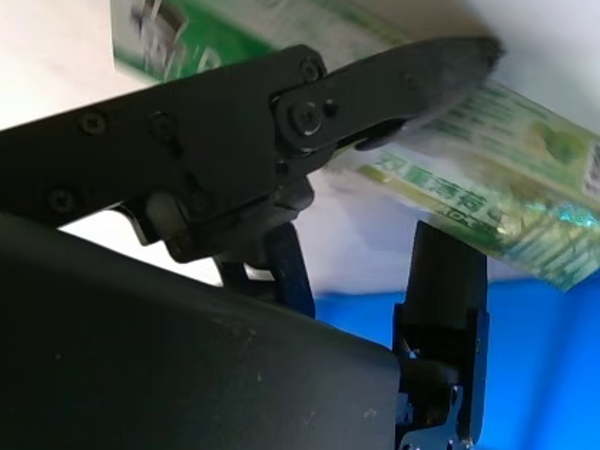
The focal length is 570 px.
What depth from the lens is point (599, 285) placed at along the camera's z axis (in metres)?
0.19

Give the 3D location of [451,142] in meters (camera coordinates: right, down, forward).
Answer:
(0.036, -0.019, 0.129)

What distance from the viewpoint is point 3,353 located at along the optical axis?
0.05m

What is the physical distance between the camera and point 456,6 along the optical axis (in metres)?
0.13

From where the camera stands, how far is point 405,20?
14.1 cm

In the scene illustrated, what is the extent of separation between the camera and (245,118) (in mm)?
87

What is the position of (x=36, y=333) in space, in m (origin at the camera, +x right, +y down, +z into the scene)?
(-0.025, 0.010, 0.056)

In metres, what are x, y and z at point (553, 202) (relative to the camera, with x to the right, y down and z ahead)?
(0.059, -0.005, 0.126)

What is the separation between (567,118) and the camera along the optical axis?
0.15 meters

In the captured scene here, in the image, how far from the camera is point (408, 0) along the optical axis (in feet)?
0.45

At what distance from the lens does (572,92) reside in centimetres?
13.9

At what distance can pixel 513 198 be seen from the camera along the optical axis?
0.417 feet
